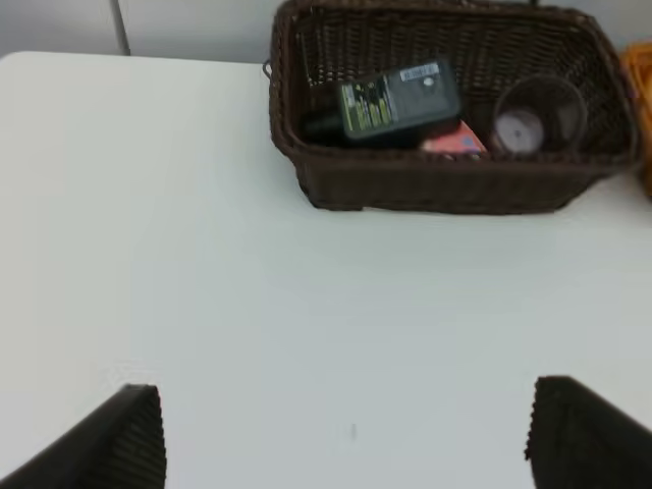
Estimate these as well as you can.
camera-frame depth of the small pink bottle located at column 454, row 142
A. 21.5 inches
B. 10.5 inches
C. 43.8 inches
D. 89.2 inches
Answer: A
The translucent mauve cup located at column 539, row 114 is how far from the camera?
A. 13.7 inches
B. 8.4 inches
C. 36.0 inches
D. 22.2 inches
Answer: D
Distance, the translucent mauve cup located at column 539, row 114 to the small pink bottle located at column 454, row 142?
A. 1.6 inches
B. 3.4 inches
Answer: B
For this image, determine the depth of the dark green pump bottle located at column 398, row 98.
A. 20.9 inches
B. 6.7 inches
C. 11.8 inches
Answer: A
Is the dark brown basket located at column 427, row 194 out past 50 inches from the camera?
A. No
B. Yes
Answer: A
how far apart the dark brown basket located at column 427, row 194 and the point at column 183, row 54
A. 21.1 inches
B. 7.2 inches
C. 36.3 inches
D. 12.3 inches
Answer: D
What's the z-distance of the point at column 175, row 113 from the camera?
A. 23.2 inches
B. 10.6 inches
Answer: A
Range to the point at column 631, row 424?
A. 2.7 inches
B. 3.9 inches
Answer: B
